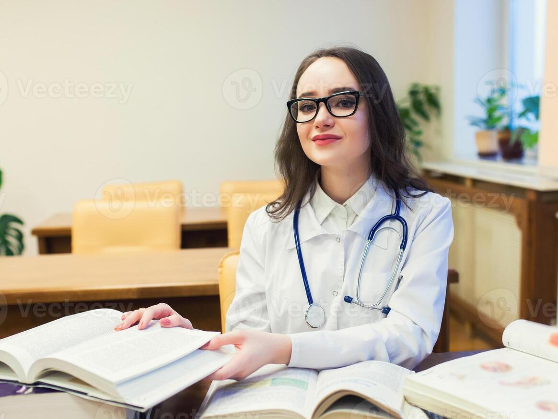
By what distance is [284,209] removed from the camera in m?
1.38

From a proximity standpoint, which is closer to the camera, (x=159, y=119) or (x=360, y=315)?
(x=360, y=315)

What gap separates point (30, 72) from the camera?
429cm

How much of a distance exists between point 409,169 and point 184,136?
3225mm

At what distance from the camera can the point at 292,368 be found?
3.23 ft

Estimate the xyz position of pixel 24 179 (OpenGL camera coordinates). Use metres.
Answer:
(-1.89, 0.22, -4.35)

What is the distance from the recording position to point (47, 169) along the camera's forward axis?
4.35 meters

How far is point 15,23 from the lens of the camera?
424 cm

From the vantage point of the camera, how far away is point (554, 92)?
254 cm

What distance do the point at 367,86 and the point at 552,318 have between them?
1.84 meters

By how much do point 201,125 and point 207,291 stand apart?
2732 millimetres

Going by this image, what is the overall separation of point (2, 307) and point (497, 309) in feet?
7.84

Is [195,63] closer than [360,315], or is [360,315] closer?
[360,315]

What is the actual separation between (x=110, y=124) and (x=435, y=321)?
367 centimetres

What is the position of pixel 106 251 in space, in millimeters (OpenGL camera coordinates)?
(-751, -181, -2541)

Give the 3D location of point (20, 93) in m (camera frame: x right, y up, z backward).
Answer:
(-1.90, 0.85, -4.30)

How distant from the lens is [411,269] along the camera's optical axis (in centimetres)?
118

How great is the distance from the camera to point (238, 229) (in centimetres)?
226

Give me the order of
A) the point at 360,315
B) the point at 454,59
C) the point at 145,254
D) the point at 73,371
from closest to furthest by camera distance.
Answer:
the point at 73,371 → the point at 360,315 → the point at 145,254 → the point at 454,59

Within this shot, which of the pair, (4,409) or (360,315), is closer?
(4,409)

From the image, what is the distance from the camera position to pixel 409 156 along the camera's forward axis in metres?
1.50

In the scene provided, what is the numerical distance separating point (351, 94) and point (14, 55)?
12.3 ft

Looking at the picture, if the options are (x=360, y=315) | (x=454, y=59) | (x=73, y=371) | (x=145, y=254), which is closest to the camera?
(x=73, y=371)
